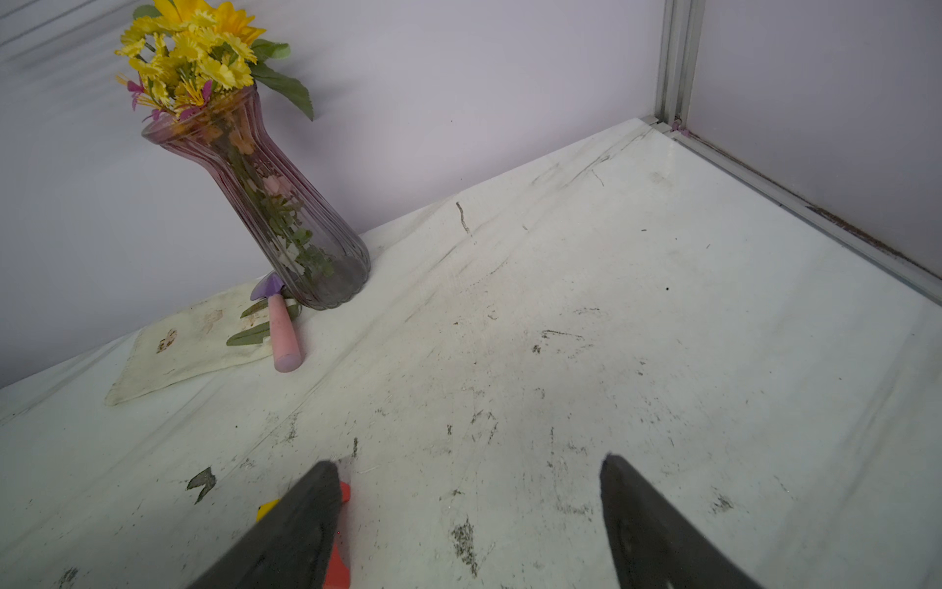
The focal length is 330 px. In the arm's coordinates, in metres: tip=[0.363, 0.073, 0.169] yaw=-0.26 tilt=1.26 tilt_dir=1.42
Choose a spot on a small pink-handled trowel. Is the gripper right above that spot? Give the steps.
Small pink-handled trowel: at (286, 350)
Going straight down, the gripper lands at: (546, 556)
Error right in the image ≈ -0.235 m
Error up in the image ≈ 0.167 m
Image right, in the arm's axes = (cos(yaw), sin(yaw)) = (cos(-0.26), sin(-0.26)) = (0.966, -0.257)
Image up, in the arm's axes = (-sin(yaw), cos(yaw)) = (0.257, 0.966)
Move = error right × image right + error up × image up = -0.235 × (0.966, -0.257) + 0.167 × (0.257, 0.966) = (-0.184, 0.222) m
New position = tip + move = (0.363, 0.073) + (-0.184, 0.222) = (0.179, 0.295) m
Distance to move = √((-0.184)² + 0.222²) = 0.288 m
Lined up (within 0.02 m)? 0.288 ≥ 0.02, so no
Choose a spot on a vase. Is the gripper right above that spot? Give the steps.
Vase: at (315, 252)
Going straight down, the gripper lands at: (546, 556)
Error right in the image ≈ -0.193 m
Error up in the image ≈ 0.246 m
Image right, in the arm's axes = (cos(yaw), sin(yaw)) = (cos(-0.26), sin(-0.26)) = (0.966, -0.257)
Image up, in the arm's axes = (-sin(yaw), cos(yaw)) = (0.257, 0.966)
Move = error right × image right + error up × image up = -0.193 × (0.966, -0.257) + 0.246 × (0.257, 0.966) = (-0.123, 0.287) m
New position = tip + move = (0.363, 0.073) + (-0.123, 0.287) = (0.240, 0.360) m
Distance to move = √((-0.123)² + 0.287²) = 0.312 m
Lined up (within 0.02 m)? 0.312 ≥ 0.02, so no
